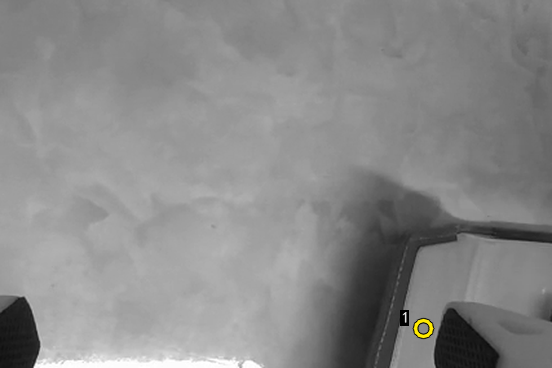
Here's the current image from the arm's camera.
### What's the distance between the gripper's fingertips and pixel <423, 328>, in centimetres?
16.1

